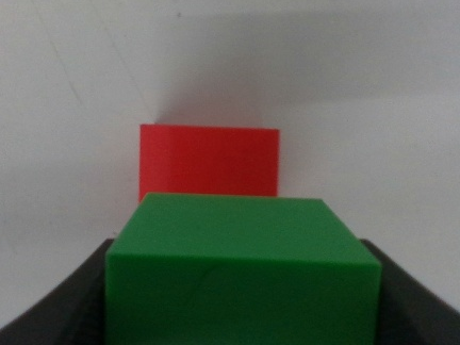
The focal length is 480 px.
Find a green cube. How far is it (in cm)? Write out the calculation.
Pixel: (239, 269)
Edge pixels: (107, 269), (380, 269)
Size in pixels = 380 − 107 = 273 px
Physical size ≈ 5.4 cm
Depth = focal length × physical size / size in pixels = 480 × 5.4 / 273 = 9.5 cm
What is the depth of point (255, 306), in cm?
9.4
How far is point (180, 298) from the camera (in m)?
0.094
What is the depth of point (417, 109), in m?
0.218
